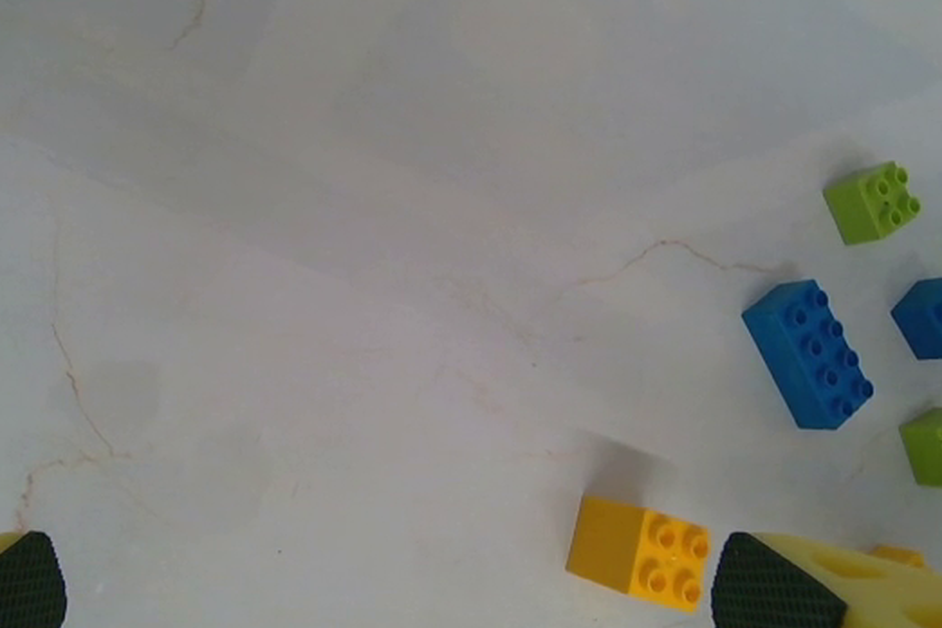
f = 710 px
<question>Between saying the small lime brick located at (870, 201) is on the photo's right and saying it is on the photo's left, which is the mistake, the second or the first?</question>
<answer>The second</answer>
<question>Panning which way, left or right, would be a mistake if you want the small lime brick located at (870, 201) centred in the shot?</question>
<answer>Left</answer>
